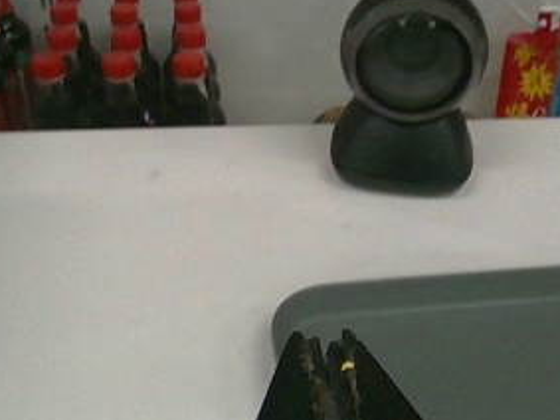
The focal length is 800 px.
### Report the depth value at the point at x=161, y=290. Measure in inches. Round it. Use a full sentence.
The estimated depth of the point at x=161, y=290 from the camera is 18 inches.

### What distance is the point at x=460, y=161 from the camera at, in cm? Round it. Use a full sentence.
Measured from the camera, the point at x=460, y=161 is 53 centimeters away.

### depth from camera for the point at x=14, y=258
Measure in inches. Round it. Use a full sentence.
Looking through the camera, the point at x=14, y=258 is about 19 inches away.

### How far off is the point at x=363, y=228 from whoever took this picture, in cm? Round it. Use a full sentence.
Looking through the camera, the point at x=363, y=228 is about 51 centimeters away.

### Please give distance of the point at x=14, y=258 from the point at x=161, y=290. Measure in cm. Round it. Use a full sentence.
The actual distance between the point at x=14, y=258 and the point at x=161, y=290 is close to 9 centimeters.

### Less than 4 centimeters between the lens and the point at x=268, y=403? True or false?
false

